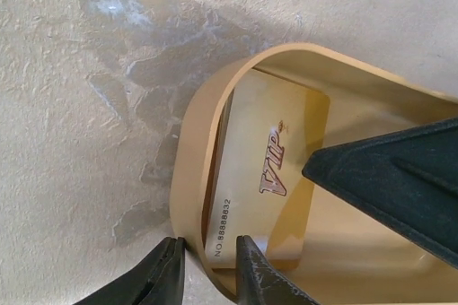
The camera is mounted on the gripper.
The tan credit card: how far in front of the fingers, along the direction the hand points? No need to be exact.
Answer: approx. 55 millimetres
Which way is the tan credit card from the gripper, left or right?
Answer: right
